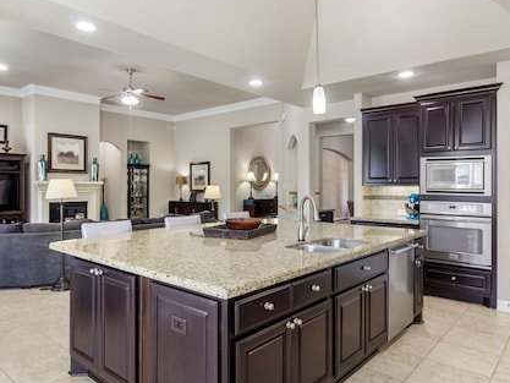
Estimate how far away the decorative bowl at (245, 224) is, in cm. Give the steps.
Opposite edges: (225, 224), (262, 222)
Actual size ≈ 31.6 cm
Size in pixels = sqrt((262 - 225)^2 + (224 - 222)^2) = 37 px
Focal length ≈ 370 px
Distance = focal length * actual size / size in pixels = 370 * 31.6 / 37 = 316.0 cm
